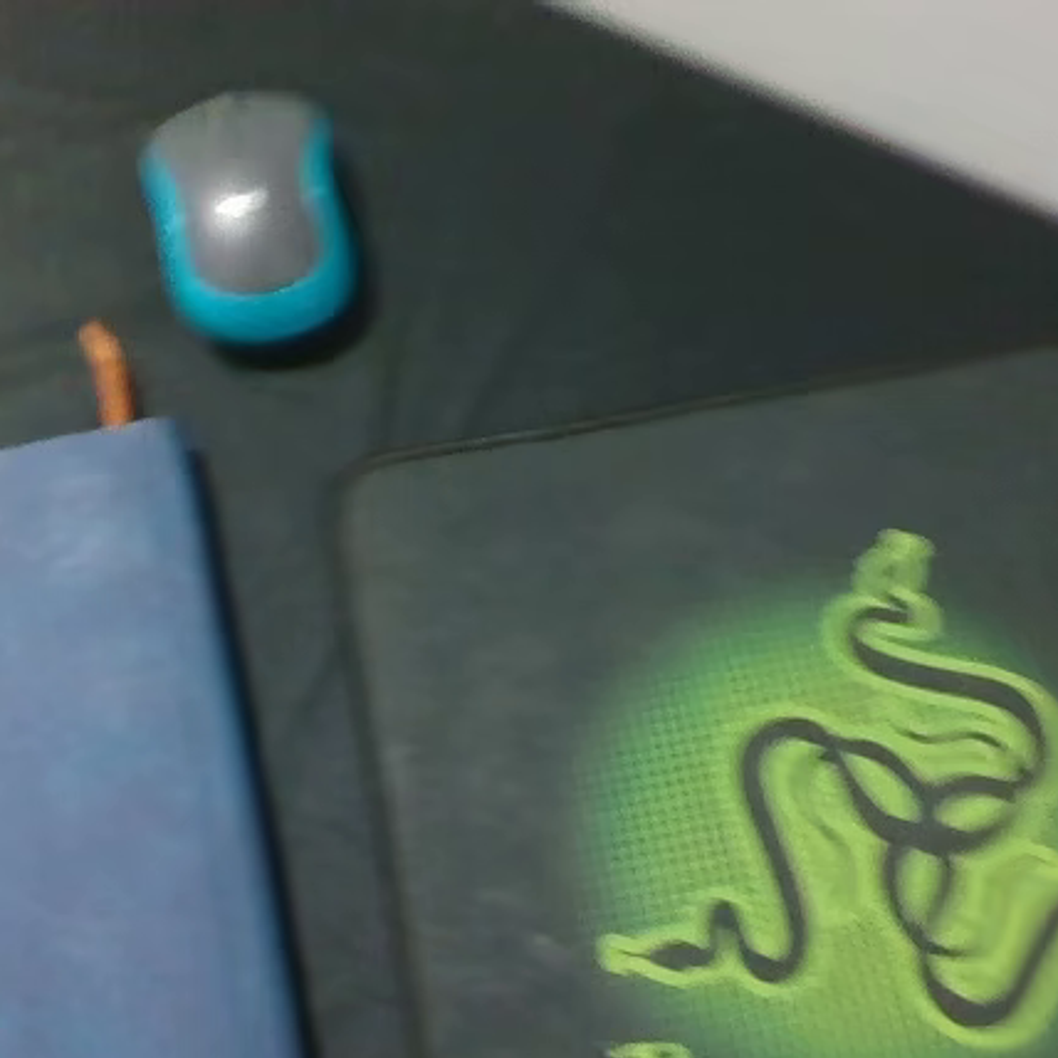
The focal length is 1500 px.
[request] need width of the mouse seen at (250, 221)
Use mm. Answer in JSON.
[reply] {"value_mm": 60}
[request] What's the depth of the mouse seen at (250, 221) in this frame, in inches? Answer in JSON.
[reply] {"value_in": 18.1}
